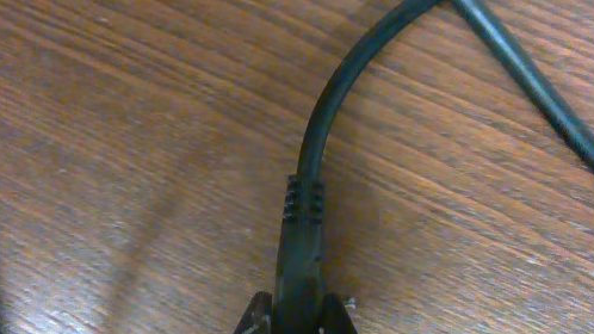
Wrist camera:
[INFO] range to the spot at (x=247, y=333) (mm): 71
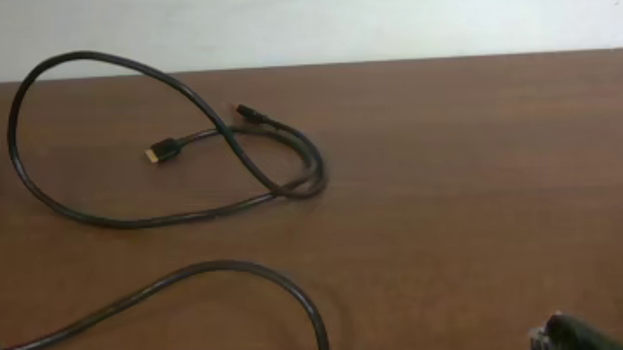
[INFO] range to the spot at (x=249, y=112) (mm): 514
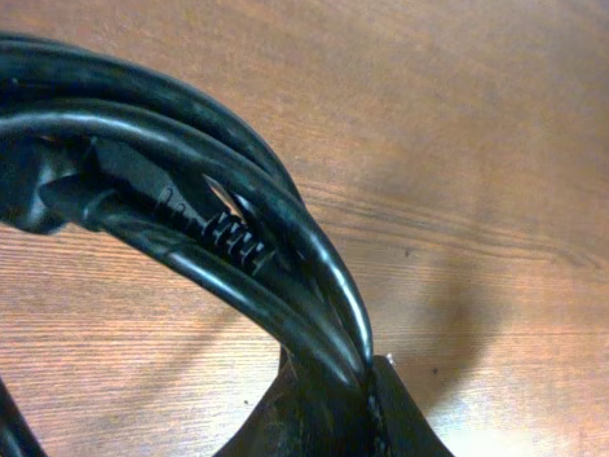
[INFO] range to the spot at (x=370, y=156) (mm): 319
